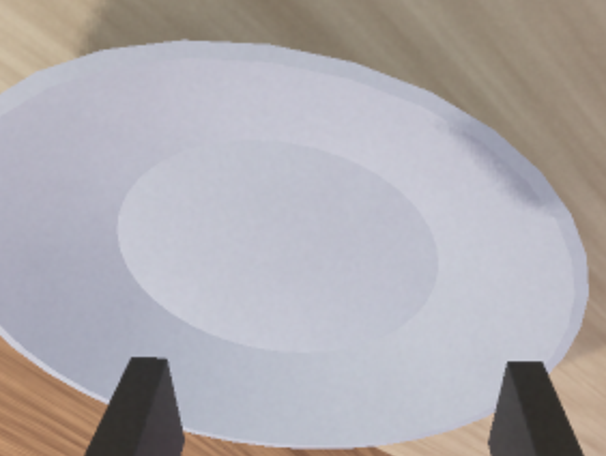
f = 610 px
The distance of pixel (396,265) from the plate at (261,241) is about 36 mm.
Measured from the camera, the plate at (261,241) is 159 mm away.
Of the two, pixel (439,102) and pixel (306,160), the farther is pixel (306,160).
